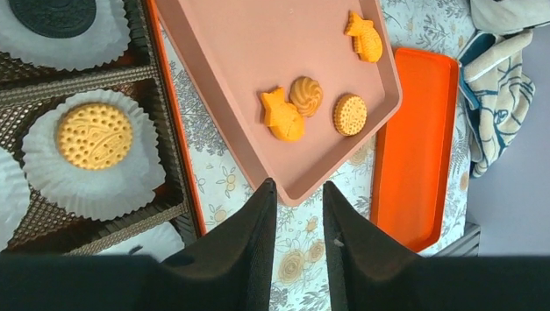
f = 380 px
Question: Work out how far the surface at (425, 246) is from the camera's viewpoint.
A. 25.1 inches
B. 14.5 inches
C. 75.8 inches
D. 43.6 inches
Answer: A. 25.1 inches

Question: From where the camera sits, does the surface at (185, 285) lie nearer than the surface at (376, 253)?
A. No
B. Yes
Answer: B. Yes

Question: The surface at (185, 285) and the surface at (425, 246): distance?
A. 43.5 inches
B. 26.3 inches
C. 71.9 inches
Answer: B. 26.3 inches

